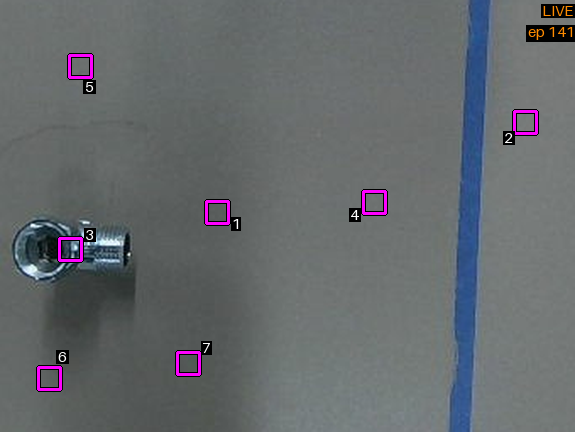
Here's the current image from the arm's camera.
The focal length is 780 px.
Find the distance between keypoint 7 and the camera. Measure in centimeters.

37.2cm.

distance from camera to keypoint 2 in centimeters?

The depth is 36.6cm.

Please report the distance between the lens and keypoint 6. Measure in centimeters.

I'd say 37.3cm.

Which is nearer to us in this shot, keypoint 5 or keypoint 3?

Keypoint 3 is closest.

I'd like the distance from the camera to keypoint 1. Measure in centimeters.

It's about 37.0cm away.

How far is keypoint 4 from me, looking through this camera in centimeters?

About 36.9cm.

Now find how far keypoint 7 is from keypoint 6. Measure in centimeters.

That's roughly 6.5cm.

